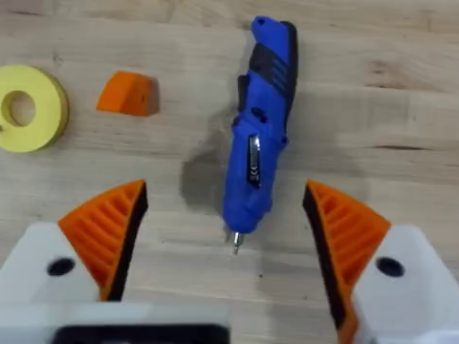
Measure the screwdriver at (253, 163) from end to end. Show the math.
True size ≈ 22.0 cm
Endpoints: (240, 242), (277, 21)
Apparent size = sqrt((277 - 240)^2 + (242 - 21)^2) = 224 px
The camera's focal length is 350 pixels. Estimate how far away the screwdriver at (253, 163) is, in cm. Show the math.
Distance = focal length * true size / apparent size = 350 * 22.0 / 224 = 34.4 cm
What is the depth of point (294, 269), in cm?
38.1
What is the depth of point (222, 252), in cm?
38.2
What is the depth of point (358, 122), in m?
0.36
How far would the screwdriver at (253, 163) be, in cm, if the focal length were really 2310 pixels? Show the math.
Distance = focal length * true size / apparent size = 2310 * 22.0 / 224 = 226.9 cm
